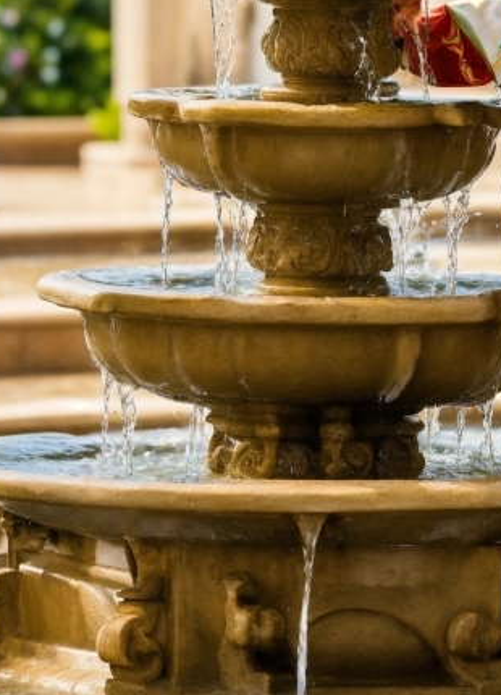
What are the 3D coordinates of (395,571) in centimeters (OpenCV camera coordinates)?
(28, 43, 530)

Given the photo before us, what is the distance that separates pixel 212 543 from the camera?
530cm

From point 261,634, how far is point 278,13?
1.26 meters

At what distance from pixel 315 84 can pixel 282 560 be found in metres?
0.95

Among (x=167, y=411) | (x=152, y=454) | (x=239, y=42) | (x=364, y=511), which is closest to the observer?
(x=364, y=511)

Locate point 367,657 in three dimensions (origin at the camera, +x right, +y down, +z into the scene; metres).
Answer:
(0.23, 0.60, 5.32)

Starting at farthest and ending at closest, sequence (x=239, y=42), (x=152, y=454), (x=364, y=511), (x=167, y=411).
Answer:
(x=239, y=42), (x=167, y=411), (x=152, y=454), (x=364, y=511)

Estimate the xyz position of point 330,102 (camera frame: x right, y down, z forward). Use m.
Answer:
(0.16, -0.49, 5.44)

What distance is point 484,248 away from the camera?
11.4m

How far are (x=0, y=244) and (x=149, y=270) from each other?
6.40 metres

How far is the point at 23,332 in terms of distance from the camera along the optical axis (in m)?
9.11

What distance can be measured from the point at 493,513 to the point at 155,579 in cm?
68

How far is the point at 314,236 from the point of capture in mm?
5494

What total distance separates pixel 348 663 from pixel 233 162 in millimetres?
997

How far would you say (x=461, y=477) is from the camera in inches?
209

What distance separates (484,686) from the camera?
17.2 ft

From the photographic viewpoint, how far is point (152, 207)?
15208mm

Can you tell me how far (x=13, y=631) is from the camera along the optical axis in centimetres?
572

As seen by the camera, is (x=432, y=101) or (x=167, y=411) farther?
(x=167, y=411)

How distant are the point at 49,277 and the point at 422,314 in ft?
3.14

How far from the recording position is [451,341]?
525 cm

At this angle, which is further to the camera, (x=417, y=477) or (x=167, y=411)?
(x=167, y=411)
